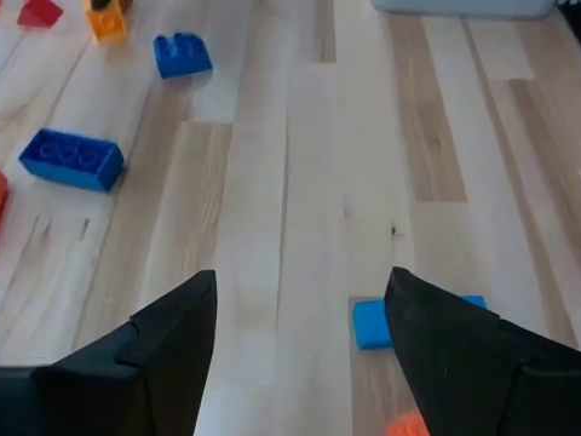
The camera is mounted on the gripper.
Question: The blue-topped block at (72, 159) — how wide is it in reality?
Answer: Somewhere near 37 millimeters.

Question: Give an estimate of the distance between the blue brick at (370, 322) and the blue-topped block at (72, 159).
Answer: The distance is about 229 millimeters.

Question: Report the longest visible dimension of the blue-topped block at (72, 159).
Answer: 70 millimeters, roughly.

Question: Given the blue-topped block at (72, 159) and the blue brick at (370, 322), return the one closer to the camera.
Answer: The blue brick is in front.

